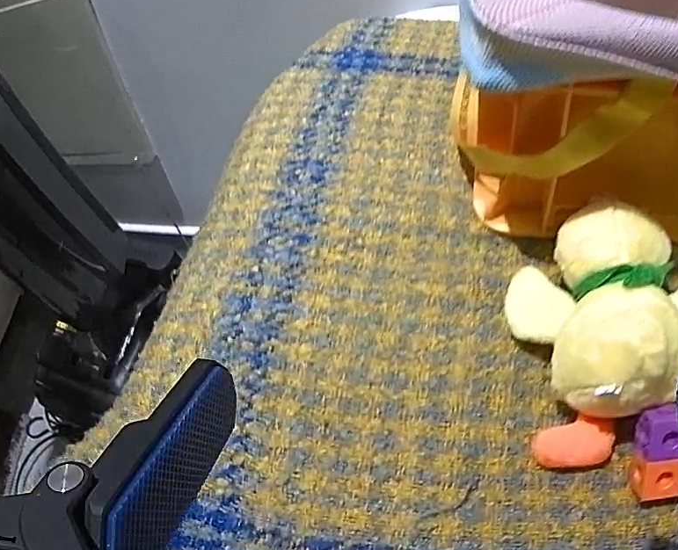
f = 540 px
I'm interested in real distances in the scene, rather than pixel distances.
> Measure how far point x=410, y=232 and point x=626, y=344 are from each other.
About 154 mm
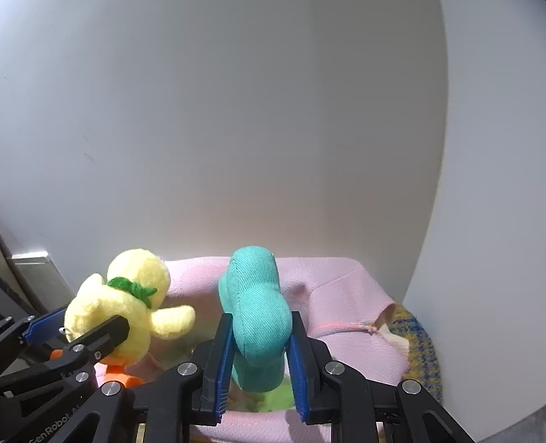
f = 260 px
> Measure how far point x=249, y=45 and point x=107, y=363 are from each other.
About 356 mm
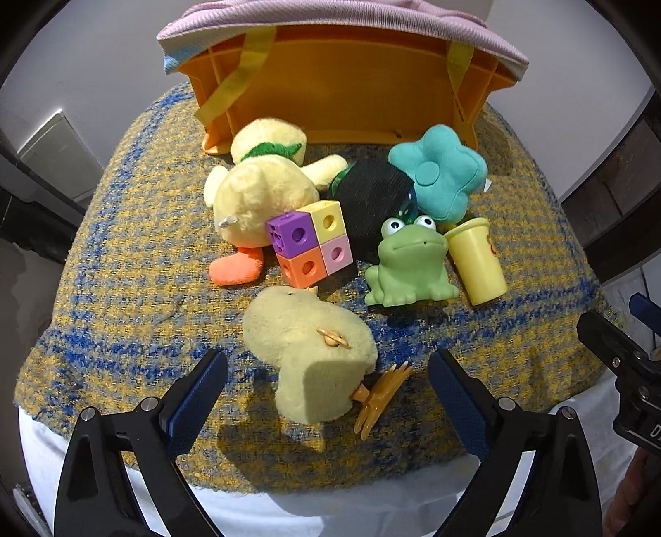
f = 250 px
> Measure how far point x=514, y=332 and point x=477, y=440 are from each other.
About 141 mm
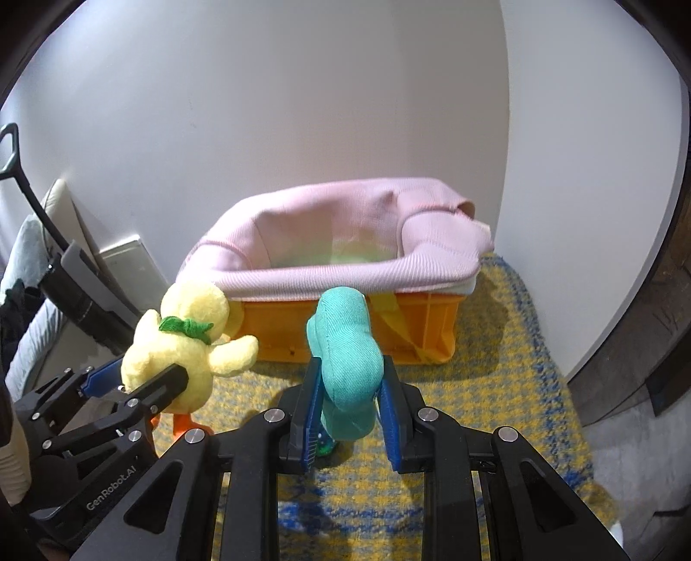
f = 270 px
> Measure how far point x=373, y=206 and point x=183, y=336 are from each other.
About 254 mm
